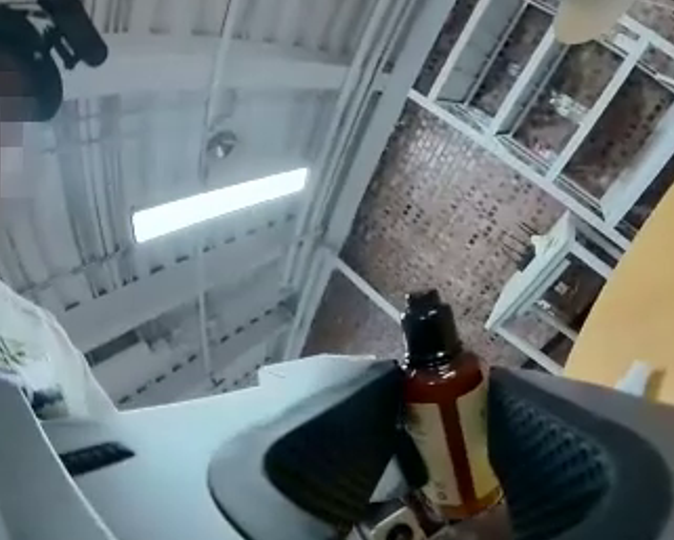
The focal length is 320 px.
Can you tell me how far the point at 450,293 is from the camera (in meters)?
2.971

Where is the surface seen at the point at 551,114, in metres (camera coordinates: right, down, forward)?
(1.435, -1.063, 1.654)

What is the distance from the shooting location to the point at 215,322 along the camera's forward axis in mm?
4140

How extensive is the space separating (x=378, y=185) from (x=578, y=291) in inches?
81.73

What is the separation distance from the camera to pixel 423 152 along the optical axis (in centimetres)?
253.4

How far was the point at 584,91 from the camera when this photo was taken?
142.7 centimetres

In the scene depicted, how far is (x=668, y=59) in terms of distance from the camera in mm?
940

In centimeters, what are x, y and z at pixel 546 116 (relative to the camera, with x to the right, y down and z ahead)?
(141.8, -105.7, 168.4)

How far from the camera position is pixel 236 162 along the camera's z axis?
2.631 meters

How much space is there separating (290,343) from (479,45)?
14.957ft

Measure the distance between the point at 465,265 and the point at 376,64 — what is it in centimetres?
190.6

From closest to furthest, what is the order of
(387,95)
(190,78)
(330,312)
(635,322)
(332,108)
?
(635,322)
(190,78)
(387,95)
(332,108)
(330,312)

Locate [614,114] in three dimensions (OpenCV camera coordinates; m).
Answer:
(1.763, -0.986, 1.355)

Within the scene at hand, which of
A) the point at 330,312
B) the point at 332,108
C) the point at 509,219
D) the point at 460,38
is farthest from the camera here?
the point at 330,312

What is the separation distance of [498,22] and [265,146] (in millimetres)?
2095

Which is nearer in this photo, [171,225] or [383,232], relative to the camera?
[171,225]

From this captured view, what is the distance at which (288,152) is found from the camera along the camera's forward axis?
9.592 ft

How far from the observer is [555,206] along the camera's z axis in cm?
191.2

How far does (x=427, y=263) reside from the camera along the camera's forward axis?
118.43 inches

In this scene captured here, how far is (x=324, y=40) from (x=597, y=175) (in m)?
2.347

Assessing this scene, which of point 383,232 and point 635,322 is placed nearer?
point 635,322

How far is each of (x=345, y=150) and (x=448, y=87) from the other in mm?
1258

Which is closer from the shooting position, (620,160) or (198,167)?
(620,160)
